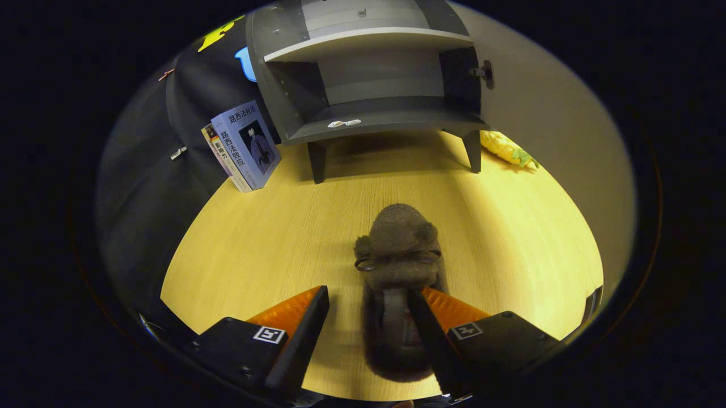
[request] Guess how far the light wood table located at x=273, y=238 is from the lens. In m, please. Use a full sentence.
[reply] Relative to the camera, the light wood table located at x=273, y=238 sits at a depth of 0.284 m.
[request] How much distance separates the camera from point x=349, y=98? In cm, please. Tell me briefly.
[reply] The camera is separated from point x=349, y=98 by 43.1 cm.
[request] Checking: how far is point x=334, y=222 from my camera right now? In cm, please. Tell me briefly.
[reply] Point x=334, y=222 is at a depth of 28.1 cm.
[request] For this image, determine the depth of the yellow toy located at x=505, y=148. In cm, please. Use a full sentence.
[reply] The yellow toy located at x=505, y=148 lies at roughly 29.2 cm from the camera.
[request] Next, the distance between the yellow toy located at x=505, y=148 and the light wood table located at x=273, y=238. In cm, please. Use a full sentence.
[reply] The real-world distance between the yellow toy located at x=505, y=148 and the light wood table located at x=273, y=238 is approximately 49.6 cm.
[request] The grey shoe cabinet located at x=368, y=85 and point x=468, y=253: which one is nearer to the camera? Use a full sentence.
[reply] From the camera's viewpoint, the closer of the grey shoe cabinet located at x=368, y=85 and point x=468, y=253 is point x=468, y=253.
